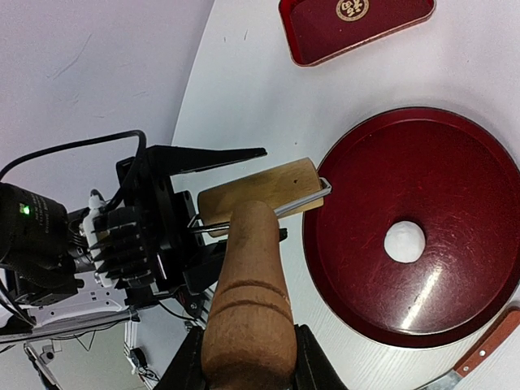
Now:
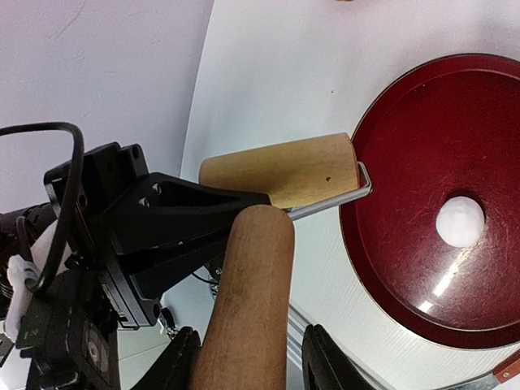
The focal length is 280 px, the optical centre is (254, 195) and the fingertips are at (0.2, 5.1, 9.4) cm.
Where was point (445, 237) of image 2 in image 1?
[393, 255]
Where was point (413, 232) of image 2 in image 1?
[367, 255]
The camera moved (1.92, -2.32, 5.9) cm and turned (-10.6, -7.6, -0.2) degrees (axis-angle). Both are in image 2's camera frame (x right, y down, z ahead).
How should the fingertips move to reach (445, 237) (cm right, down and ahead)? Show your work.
Match in image 1: (393, 255)
Lens distortion: large, but it mostly cancels out here
With the camera's turn undone = (393, 255) rotated by (10.6, 7.6, 0.2) degrees = (439, 205)
Parallax in y = 205 - 237 = -32 px
Pixels from centre = 205 - 195 = 10 px
Depth = (focal length * move down - pixels from centre * move ahead) / parallax = (280 * (-2.32) - 10 * 5.9) / (-32) = (-649.6 - 59) / (-32) = -708.6 / (-32) = 22.1 cm
Right of the camera ≈ 18.1 cm
Down from the camera ≈ 4.0 cm
Offset = (right, down, depth) - fingertips = (18.1, 4.0, 22.1) - (0.2, 5.1, 9.4) = (17.9, -1.1, 12.7) cm
Would closing now pinch that exact spot? no
